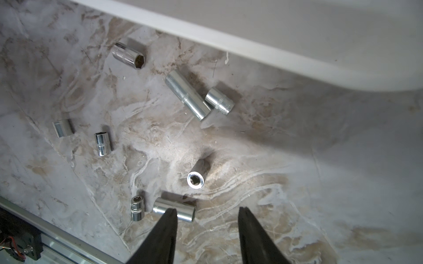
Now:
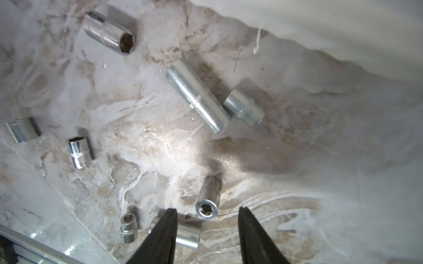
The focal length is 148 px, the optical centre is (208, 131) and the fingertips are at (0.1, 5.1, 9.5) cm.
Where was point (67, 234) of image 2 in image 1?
[86, 220]
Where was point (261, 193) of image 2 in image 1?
[241, 172]
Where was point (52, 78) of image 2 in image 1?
[87, 89]
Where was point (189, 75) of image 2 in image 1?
[180, 80]
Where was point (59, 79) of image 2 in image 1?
[91, 90]
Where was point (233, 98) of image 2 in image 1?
[211, 94]
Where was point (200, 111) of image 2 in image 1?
[189, 105]
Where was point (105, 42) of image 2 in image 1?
[125, 61]
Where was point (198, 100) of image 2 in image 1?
[186, 97]
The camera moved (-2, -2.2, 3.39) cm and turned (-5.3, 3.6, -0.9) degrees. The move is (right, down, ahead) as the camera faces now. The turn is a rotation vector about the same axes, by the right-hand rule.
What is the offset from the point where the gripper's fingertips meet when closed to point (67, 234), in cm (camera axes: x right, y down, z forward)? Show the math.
In image 1: (86, 220)
Lens distortion: small
Corrected for the turn = (86, 220) rotated by (5.3, -3.6, 0.9) degrees = (75, 205)
Disparity in y = 205 - 234 = -29 px
Pixels from centre = 205 - 131 = 74 px
Depth = (focal length · move down - pixels from centre · move ahead) / disparity = (148 · (-2.2) - 74 · 3.39) / (-29) = (-325.6 - 250.86) / (-29) = -576.46 / (-29) = 19.9 cm
Right of the camera ≈ -19.0 cm
Down from the camera ≈ 13.0 cm
From the fingertips = (right, down, depth) - fingertips = (-19.0, 13.0, 19.9) - (0.1, 5.1, 9.5) = (-19.1, 7.9, 10.4) cm
Would closing now pinch that exact spot? no
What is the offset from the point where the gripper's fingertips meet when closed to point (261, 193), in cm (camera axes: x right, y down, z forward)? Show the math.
In image 1: (241, 172)
Lens distortion: small
Corrected for the turn = (241, 172) rotated by (5.3, -3.6, 0.9) degrees = (230, 158)
Disparity in y = 158 - 193 = -35 px
Pixels from centre = 158 - 131 = 27 px
Depth = (focal length · move down - pixels from centre · move ahead) / disparity = (148 · (-2.2) - 27 · 3.39) / (-35) = (-325.6 - 91.53) / (-35) = -417.13 / (-35) = 11.9 cm
Right of the camera ≈ 4.3 cm
Down from the camera ≈ 4.7 cm
From the fingertips = (right, down, depth) - fingertips = (4.3, 4.7, 11.9) - (0.1, 5.1, 9.5) = (4.2, -0.4, 2.4) cm
Would closing now pinch that exact spot? no
